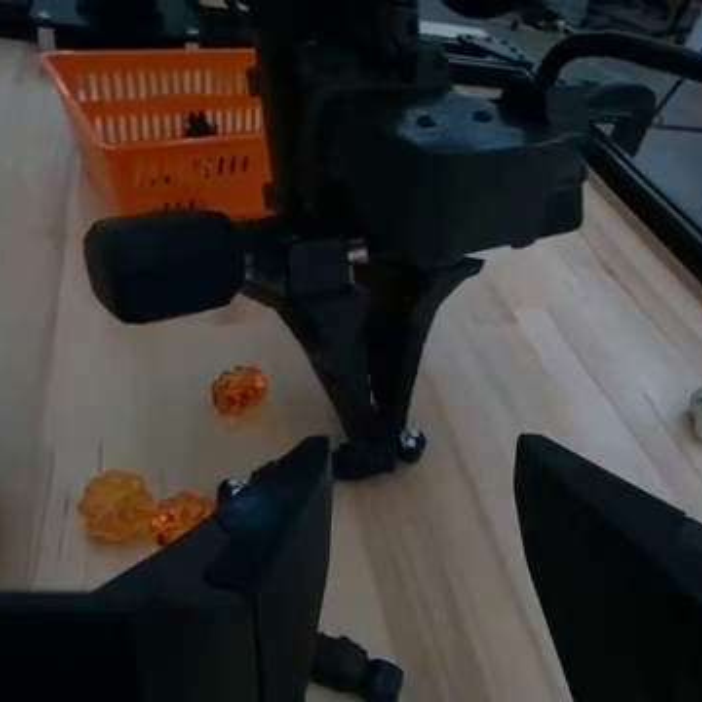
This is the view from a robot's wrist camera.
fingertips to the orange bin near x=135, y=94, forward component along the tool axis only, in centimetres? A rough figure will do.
Approx. 31 centimetres.
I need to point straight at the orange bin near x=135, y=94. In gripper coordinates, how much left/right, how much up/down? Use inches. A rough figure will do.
It's 6 inches to the left and 3 inches up.
